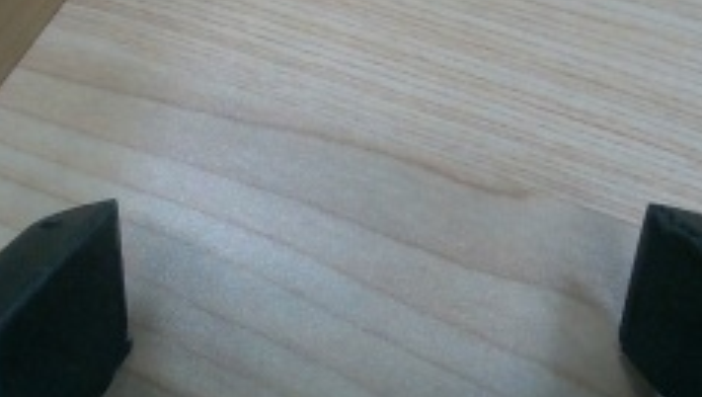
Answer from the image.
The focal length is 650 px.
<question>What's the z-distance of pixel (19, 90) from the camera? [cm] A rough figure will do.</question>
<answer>12cm.</answer>
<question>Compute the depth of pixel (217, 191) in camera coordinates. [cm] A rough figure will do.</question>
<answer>11cm.</answer>
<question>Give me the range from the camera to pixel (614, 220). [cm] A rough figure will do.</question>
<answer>11cm.</answer>
